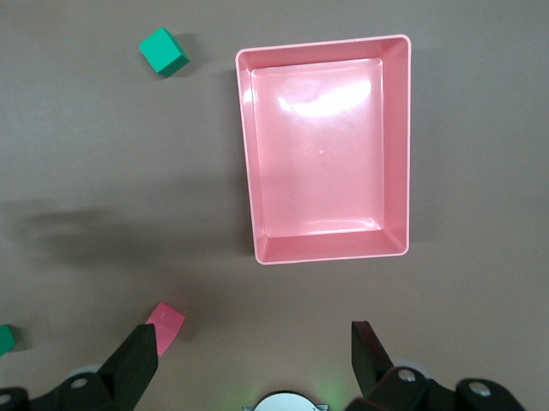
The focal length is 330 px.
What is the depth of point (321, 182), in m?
0.596
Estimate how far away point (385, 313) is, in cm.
65.6
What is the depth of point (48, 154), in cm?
59.6
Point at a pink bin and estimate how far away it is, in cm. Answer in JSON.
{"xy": [324, 106], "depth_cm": 56.3}
